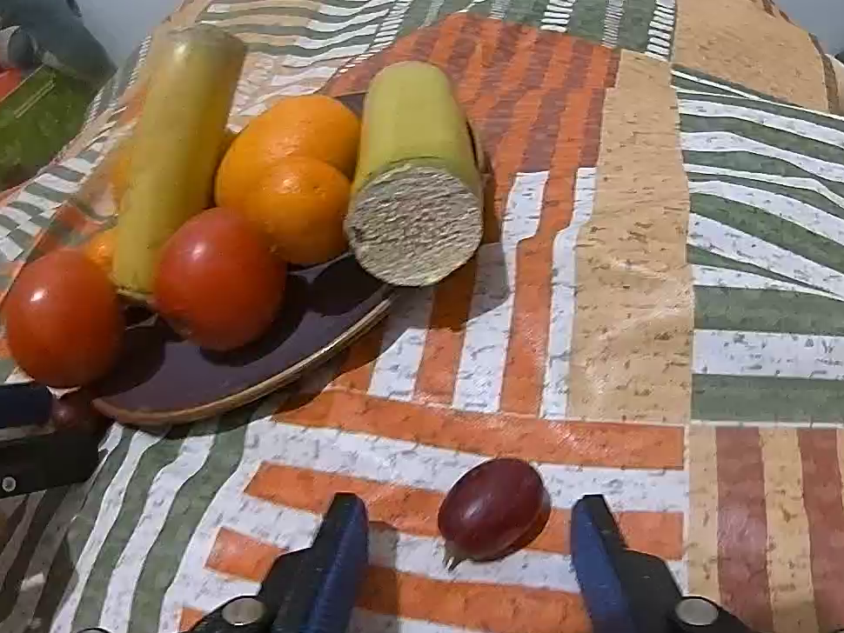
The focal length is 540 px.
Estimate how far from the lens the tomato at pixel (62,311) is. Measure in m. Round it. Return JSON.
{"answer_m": 0.14}
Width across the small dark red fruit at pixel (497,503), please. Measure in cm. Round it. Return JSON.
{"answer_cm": 3}
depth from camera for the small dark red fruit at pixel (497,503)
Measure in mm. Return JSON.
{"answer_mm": 120}
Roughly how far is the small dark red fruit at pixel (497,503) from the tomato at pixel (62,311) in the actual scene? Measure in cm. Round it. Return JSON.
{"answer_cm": 15}
